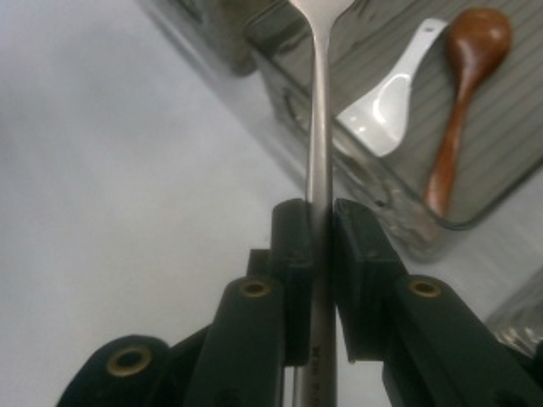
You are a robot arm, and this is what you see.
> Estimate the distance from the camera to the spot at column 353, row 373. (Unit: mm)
Approx. 198 mm.
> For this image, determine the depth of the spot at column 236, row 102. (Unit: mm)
Approx. 279 mm.
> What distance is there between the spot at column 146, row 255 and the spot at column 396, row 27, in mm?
Approx. 242 mm.
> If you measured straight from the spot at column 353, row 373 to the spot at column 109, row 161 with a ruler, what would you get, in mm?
Approx. 225 mm.
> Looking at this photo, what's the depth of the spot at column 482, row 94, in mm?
Approx. 237 mm.
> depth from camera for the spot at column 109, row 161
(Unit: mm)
Approx. 284 mm.
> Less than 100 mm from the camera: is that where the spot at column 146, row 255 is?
No.
